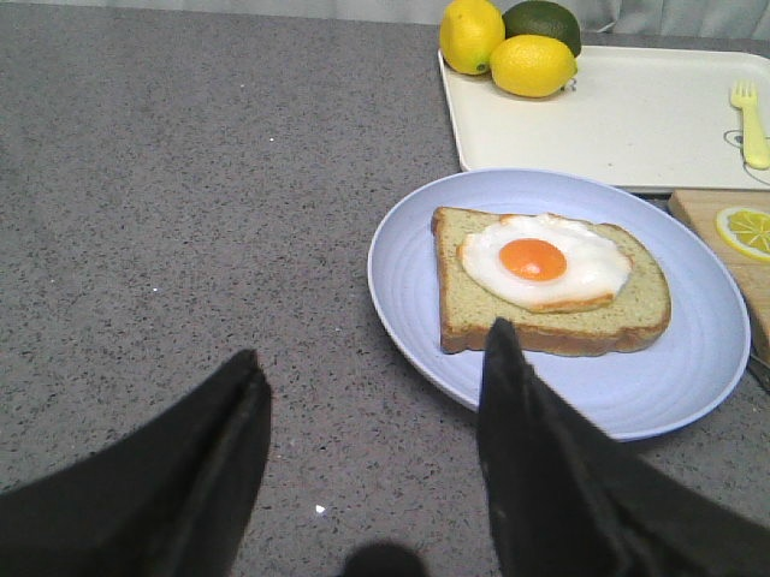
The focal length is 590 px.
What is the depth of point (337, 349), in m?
0.349
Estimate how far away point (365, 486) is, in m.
0.289
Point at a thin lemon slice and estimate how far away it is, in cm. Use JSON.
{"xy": [741, 225], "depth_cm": 42.3}
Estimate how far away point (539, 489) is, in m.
0.091
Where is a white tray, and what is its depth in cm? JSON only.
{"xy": [645, 120], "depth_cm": 56.8}
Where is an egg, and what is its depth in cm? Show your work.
Position in the image: (544, 263)
Edge pixels: (461, 263), (631, 263)
Size in the image = 631 − 461 = 170 px
True size ≈ 10.4 cm
Depth = focal length × true size / size in the image = 590 × 10.4 / 170 = 36.1 cm
